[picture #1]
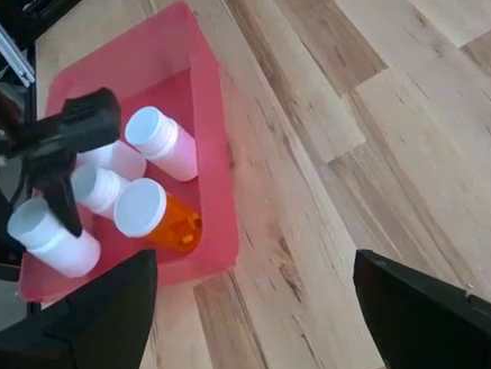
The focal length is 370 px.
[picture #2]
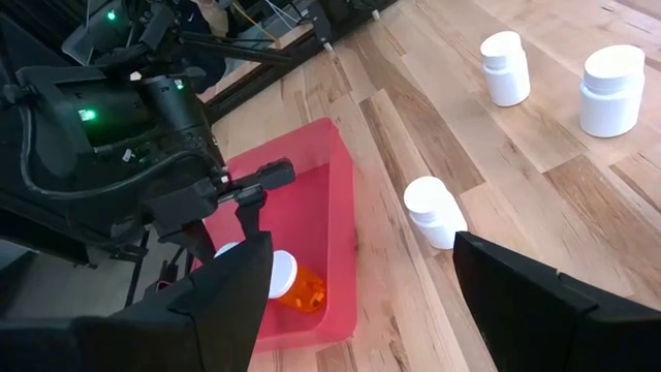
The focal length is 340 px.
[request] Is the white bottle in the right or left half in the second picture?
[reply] right
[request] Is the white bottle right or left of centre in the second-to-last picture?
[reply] left
